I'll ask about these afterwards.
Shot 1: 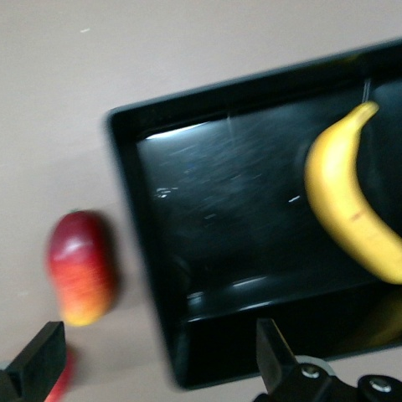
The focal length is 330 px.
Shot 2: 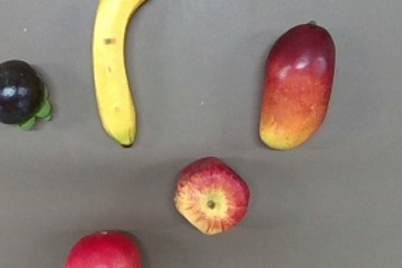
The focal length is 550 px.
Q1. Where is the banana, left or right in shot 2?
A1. Left

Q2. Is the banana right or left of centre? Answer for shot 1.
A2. Right

